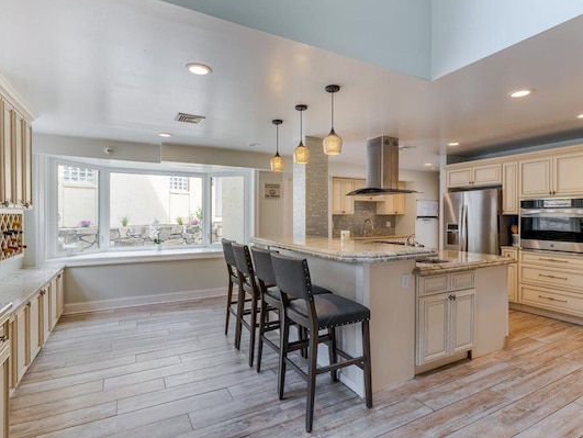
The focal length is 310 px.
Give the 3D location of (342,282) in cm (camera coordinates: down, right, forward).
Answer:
(54, 43, 266)

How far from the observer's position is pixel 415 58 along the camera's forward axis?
2280 millimetres

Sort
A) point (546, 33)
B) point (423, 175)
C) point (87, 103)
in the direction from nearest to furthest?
1. point (546, 33)
2. point (87, 103)
3. point (423, 175)

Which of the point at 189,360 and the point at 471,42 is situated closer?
the point at 471,42

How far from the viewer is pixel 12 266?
11.7 feet

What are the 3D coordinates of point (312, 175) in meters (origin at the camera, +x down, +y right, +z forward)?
(-0.57, 0.27, 4.05)

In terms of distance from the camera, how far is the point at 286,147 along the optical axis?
193 inches

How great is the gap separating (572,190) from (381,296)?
10.6ft

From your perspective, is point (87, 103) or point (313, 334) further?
point (87, 103)

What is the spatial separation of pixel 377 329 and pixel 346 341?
0.99ft

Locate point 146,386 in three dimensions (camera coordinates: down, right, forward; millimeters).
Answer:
(1336, -1152, 2516)

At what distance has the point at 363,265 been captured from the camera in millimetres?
2379

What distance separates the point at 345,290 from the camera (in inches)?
103

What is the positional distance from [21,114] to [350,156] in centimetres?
445

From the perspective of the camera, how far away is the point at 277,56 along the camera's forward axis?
200cm

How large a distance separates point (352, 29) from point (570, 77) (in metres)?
1.77

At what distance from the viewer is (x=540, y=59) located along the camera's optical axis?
2.07 metres

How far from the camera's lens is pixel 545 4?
1.74 m

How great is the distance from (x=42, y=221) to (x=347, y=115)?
4.05 m

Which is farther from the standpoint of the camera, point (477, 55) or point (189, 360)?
point (189, 360)

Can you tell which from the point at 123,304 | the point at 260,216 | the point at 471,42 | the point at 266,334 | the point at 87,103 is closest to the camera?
the point at 471,42

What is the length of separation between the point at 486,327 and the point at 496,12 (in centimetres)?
266

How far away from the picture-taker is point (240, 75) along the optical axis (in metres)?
2.28
